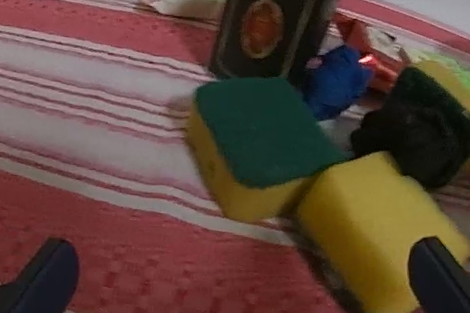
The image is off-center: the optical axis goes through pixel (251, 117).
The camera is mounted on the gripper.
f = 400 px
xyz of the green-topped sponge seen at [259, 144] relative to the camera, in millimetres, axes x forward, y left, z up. (173, -6, -9)
